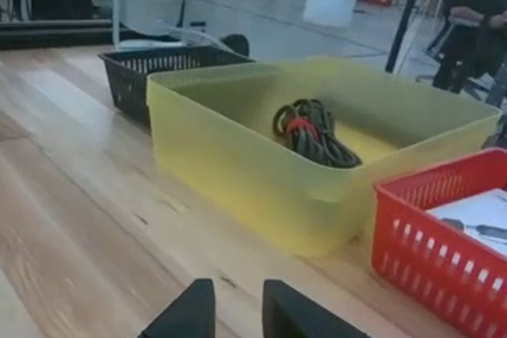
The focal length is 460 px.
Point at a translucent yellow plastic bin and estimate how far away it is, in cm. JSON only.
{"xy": [409, 125], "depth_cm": 44.2}
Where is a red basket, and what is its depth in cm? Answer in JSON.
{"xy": [503, 305], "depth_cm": 21.6}
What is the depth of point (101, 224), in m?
0.296
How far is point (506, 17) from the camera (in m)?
2.856
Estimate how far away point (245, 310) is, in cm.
24.2
